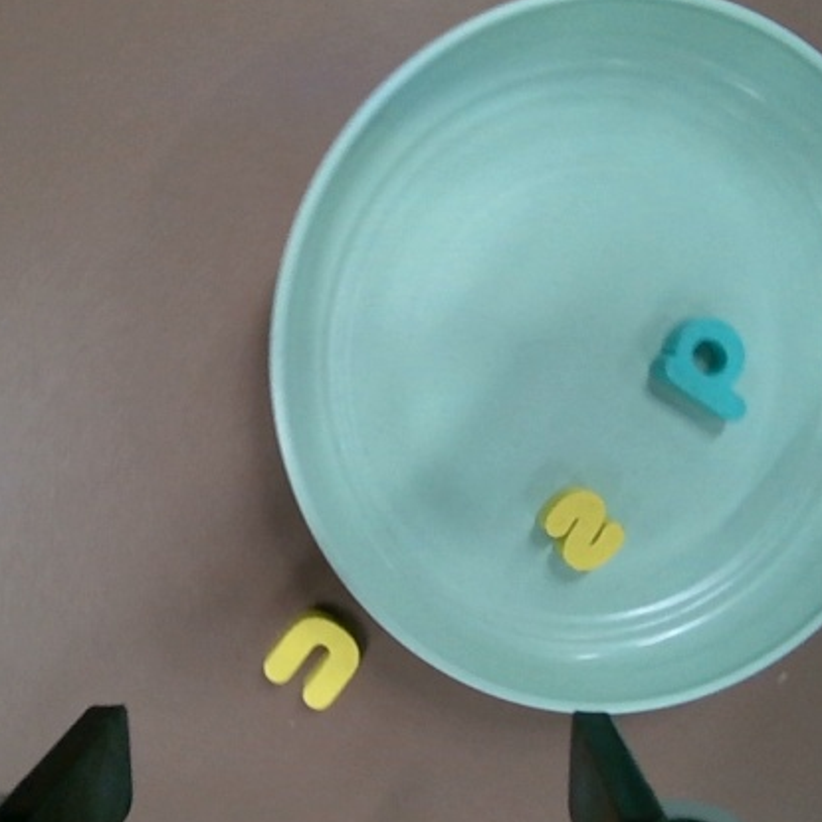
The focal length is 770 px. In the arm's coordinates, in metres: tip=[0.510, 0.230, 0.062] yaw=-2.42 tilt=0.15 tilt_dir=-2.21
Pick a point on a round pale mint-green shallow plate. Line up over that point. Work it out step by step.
Round pale mint-green shallow plate: at (607, 165)
Where the gripper would land: (336, 638)
Gap right in the picture ≈ 0.082 m
Gap up in the picture ≈ 0.137 m
Picture right, in the arm's axes = (cos(yaw), sin(yaw)) = (cos(-2.42), sin(-2.42)) = (-0.751, -0.661)
Picture up, in the arm's axes = (-sin(yaw), cos(yaw)) = (0.661, -0.751)
Move = gap right * picture right + gap up * picture up = 0.082 * (-0.751, -0.661) + 0.137 * (0.661, -0.751) = (0.029, -0.157) m
Goal = tip + move = (0.510, 0.230) + (0.029, -0.157) = (0.539, 0.073) m
Length of the move = sqrt(0.029^2 + (-0.157)^2) = 0.160 m
Lined up to begin with (within 0.02 m)? 0.160 >= 0.02, so no
